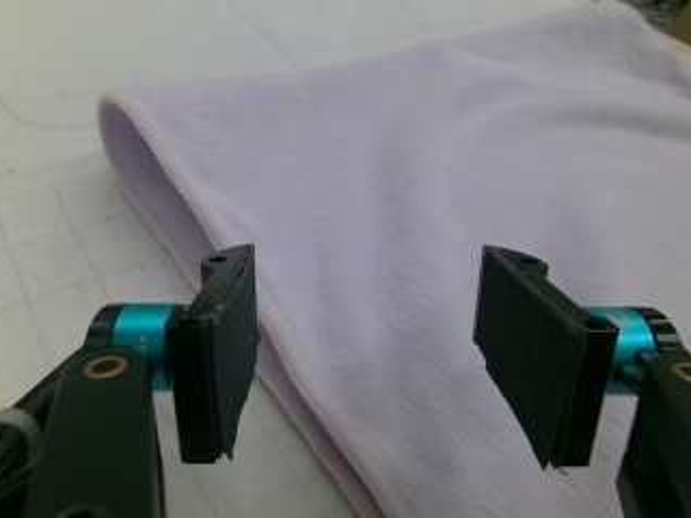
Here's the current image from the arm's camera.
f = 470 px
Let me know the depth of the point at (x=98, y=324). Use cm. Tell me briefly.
The depth of the point at (x=98, y=324) is 7.4 centimeters.
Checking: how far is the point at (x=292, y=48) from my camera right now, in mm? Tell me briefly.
The distance between the lens and the point at (x=292, y=48) is 275 millimeters.
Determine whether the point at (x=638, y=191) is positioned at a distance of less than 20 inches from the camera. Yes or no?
Yes.
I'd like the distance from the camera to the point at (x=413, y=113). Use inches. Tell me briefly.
The point at (x=413, y=113) appears at a camera distance of 9.0 inches.
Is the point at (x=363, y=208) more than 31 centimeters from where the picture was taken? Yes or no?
No.
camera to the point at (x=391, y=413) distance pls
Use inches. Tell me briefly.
Measured from the camera, the point at (x=391, y=413) is 5.3 inches away.
